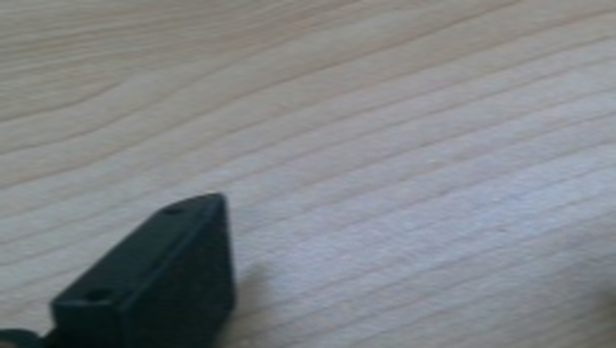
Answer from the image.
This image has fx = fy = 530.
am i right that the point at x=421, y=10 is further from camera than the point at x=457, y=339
yes
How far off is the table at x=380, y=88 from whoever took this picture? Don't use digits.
six inches
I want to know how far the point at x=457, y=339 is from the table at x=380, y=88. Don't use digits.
three inches
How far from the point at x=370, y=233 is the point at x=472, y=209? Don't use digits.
one inch
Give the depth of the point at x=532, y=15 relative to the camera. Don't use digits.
seven inches
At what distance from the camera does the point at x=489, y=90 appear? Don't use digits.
six inches
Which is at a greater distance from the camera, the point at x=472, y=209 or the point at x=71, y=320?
the point at x=472, y=209
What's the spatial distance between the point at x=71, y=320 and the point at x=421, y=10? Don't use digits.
five inches
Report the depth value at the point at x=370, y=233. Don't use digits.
six inches
